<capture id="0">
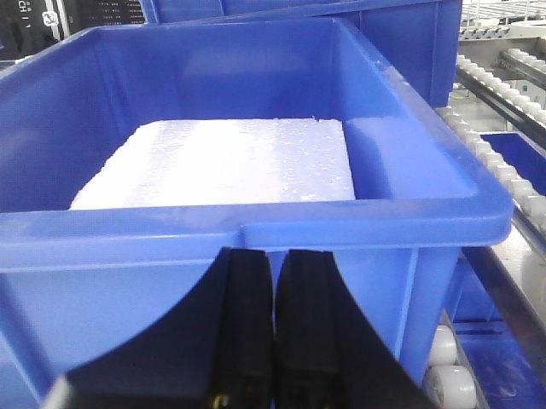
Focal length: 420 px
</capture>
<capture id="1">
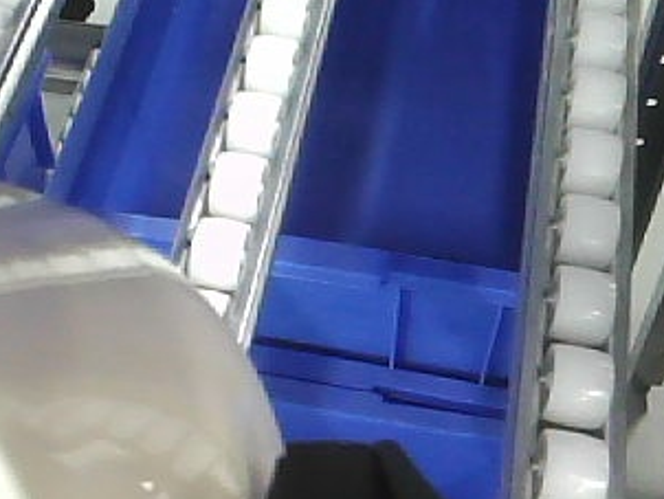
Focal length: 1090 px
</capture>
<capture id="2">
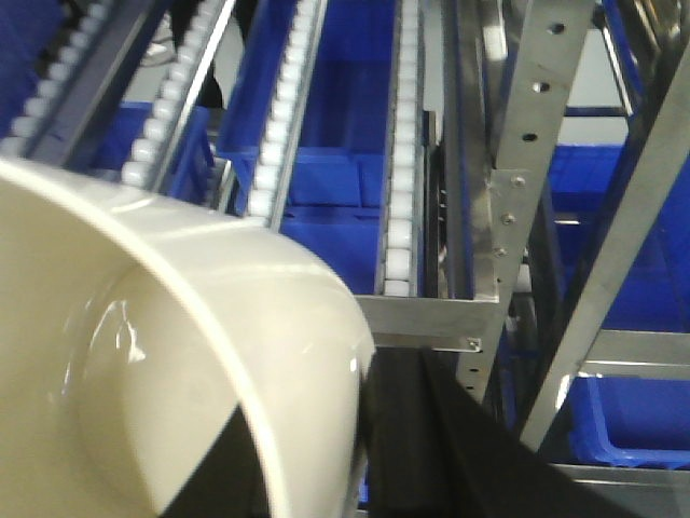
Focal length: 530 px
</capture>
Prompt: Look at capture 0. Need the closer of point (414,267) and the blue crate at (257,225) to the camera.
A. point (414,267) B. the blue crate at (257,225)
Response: B

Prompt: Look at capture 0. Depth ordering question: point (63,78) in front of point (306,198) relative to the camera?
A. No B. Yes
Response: A

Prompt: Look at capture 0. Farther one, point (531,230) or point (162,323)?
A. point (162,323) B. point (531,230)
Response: B

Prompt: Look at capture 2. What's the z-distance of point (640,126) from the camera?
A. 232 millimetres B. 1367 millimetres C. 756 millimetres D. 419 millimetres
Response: D

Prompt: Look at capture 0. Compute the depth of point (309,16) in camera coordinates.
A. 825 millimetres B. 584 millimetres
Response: B

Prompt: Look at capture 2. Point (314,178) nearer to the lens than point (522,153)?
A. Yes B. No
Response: B

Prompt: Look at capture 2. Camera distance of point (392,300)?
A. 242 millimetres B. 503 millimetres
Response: B

